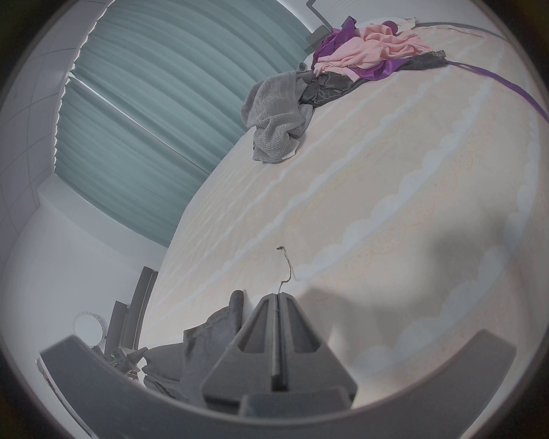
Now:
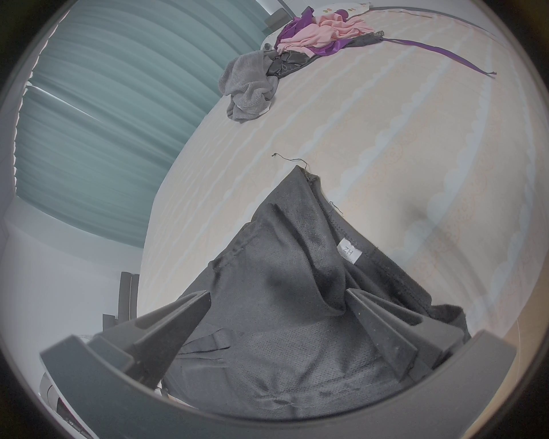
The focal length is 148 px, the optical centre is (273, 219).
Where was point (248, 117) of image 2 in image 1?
[268, 160]
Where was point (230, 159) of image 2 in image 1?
[240, 215]
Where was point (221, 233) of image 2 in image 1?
[211, 315]
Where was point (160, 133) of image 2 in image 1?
[198, 146]
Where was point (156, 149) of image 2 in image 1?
[193, 161]
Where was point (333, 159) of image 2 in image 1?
[360, 312]
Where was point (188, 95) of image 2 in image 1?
[228, 112]
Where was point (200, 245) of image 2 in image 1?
[195, 309]
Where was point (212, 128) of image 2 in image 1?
[240, 156]
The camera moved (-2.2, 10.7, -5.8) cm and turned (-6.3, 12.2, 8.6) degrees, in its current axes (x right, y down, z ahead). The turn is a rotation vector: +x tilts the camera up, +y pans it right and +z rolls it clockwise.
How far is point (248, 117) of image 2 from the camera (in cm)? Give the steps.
Same point in image 1: (268, 160)
Lens distortion: too large to triangulate
Estimated depth ≈ 30.0 cm
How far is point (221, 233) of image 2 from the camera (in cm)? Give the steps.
Same point in image 1: (211, 315)
Lens distortion: too large to triangulate
Estimated depth ≈ 22.9 cm
